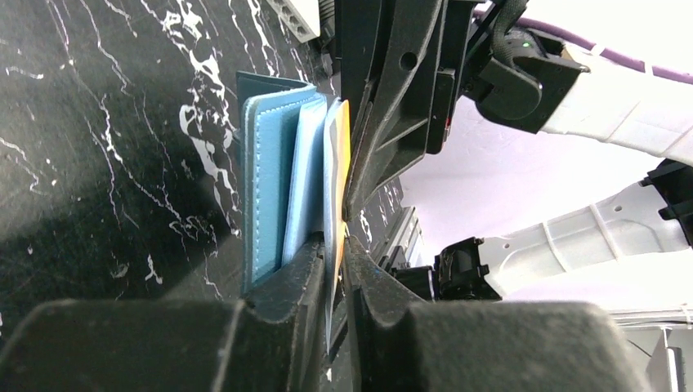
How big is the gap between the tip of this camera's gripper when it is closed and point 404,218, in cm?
57.6

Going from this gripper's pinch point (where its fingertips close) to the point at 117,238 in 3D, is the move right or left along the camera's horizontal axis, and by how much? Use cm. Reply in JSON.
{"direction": "left", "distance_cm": 10.4}

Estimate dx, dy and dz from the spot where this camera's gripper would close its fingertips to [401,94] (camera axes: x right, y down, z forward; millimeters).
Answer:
(33, -69, 24)

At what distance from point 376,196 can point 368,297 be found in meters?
0.492

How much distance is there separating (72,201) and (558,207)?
77.0 centimetres

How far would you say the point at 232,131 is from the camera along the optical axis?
264mm

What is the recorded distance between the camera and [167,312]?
33mm

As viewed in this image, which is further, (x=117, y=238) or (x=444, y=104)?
(x=444, y=104)

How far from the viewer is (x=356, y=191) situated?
0.169 m

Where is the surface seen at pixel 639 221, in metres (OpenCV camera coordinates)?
(0.306, 0.023, 0.357)

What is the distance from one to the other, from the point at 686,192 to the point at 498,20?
275 millimetres

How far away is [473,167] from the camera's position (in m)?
0.718

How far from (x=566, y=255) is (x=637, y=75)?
21.0 centimetres

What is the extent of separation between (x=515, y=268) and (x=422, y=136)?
0.974ft

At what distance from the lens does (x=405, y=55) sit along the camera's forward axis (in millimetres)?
172

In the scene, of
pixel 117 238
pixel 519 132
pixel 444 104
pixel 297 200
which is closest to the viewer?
pixel 297 200

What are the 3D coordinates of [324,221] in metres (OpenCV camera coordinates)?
(-0.005, 0.008, 0.120)

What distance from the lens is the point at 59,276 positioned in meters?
0.142

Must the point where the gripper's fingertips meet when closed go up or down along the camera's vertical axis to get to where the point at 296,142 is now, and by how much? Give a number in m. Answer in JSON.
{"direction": "up", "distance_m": 0.035}

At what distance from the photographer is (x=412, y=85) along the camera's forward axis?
7.75 inches

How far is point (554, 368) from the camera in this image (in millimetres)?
30

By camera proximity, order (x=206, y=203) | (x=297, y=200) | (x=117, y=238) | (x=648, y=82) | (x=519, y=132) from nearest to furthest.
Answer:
(x=297, y=200) → (x=117, y=238) → (x=206, y=203) → (x=648, y=82) → (x=519, y=132)

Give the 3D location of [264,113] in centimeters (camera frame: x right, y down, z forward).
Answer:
(-2.0, -2.3, 9.3)

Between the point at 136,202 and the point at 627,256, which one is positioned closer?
the point at 136,202

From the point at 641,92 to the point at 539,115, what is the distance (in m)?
0.075

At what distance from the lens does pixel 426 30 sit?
0.547 feet

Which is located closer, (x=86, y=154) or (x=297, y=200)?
(x=297, y=200)
